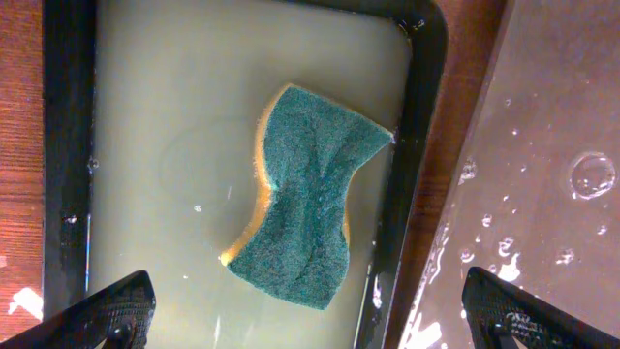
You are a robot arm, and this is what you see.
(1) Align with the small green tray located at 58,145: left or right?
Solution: Easy: left.
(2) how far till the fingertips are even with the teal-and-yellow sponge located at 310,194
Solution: 0.083 meters more.
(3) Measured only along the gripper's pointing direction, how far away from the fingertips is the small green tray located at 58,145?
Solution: Close to 0.076 meters.
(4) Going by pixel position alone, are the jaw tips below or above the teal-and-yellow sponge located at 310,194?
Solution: The jaw tips appear below the teal-and-yellow sponge located at 310,194 in the image.
